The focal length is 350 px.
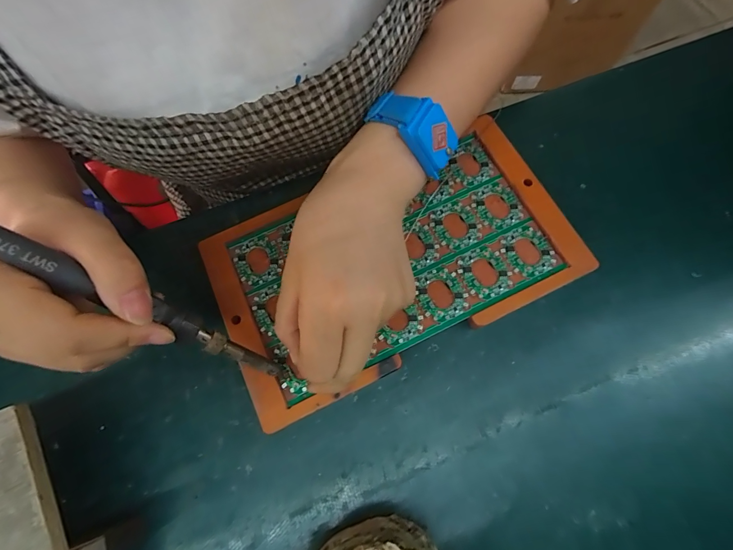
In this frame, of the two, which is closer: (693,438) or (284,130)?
(284,130)

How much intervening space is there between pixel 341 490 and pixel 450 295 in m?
0.140

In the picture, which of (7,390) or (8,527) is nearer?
(8,527)

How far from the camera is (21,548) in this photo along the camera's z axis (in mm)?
173

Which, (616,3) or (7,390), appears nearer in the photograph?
(7,390)

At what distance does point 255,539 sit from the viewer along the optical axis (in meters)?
0.207

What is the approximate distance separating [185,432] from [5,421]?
0.088 m

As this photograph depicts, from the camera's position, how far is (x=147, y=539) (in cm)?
20.9

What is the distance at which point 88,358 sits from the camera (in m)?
0.160

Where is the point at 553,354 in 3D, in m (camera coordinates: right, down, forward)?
(0.125, 0.053, 0.234)

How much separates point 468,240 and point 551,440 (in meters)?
0.137

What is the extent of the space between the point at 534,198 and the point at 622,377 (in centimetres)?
13.2

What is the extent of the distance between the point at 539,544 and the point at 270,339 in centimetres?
20.0

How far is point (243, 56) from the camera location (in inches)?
6.61

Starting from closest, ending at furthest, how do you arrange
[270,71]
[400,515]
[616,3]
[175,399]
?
[270,71] → [400,515] → [175,399] → [616,3]

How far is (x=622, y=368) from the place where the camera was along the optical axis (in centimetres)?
22.9

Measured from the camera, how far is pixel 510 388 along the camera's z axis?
227mm

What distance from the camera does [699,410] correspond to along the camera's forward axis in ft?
0.724

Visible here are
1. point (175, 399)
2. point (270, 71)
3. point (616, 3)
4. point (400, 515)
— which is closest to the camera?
point (270, 71)

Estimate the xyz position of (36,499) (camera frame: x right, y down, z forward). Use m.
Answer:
(-0.167, 0.114, 0.178)

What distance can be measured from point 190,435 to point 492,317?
20.9cm

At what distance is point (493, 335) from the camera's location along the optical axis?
23.9 centimetres

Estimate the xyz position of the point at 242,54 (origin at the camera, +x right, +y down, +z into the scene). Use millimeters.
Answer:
(-59, -105, 167)
